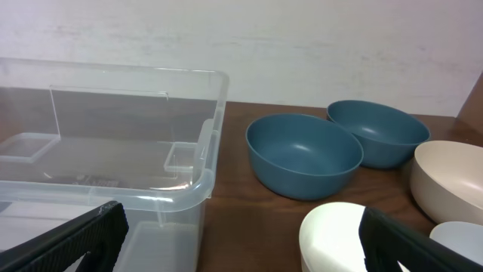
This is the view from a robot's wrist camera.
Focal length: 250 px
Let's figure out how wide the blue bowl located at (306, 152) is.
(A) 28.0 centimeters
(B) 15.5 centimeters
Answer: B
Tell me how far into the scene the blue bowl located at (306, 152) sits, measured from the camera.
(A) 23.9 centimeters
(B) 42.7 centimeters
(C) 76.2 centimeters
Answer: B
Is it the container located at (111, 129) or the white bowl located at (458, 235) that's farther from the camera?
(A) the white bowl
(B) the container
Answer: B
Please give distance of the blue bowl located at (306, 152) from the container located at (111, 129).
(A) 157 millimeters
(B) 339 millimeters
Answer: B
